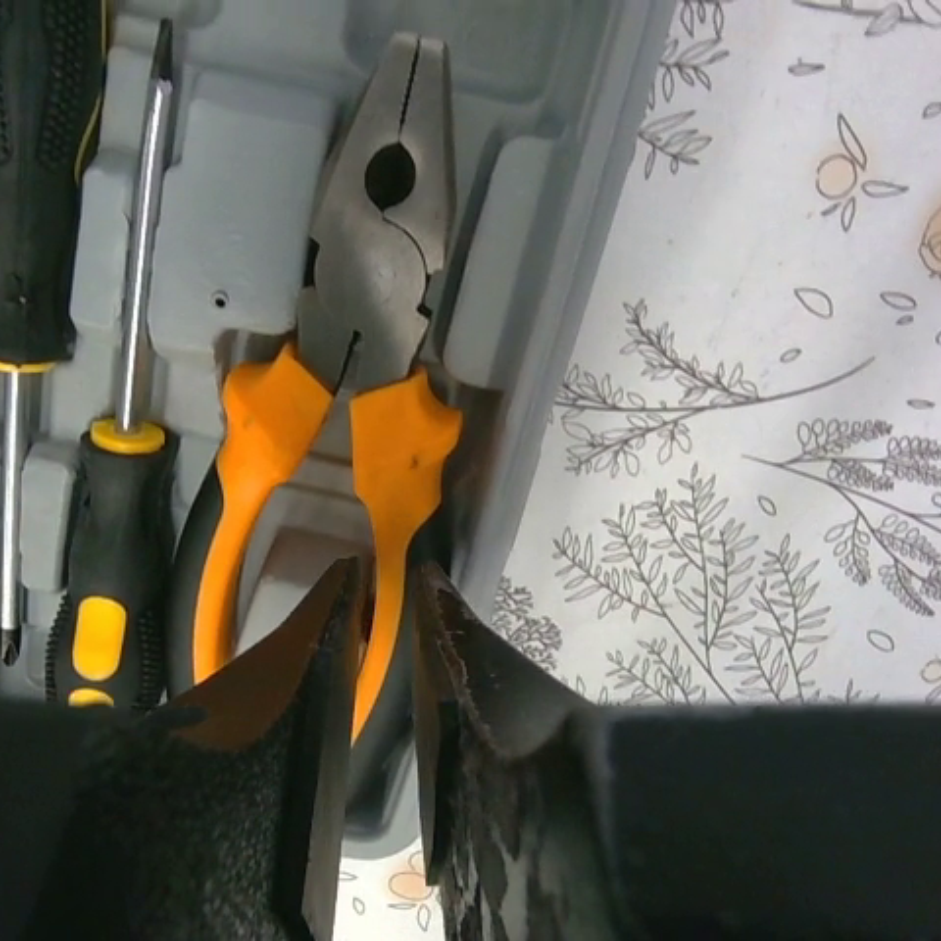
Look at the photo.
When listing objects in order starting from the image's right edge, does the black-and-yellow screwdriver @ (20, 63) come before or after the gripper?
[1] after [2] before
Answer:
1
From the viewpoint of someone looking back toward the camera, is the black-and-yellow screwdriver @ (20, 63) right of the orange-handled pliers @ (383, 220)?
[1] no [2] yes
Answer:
2
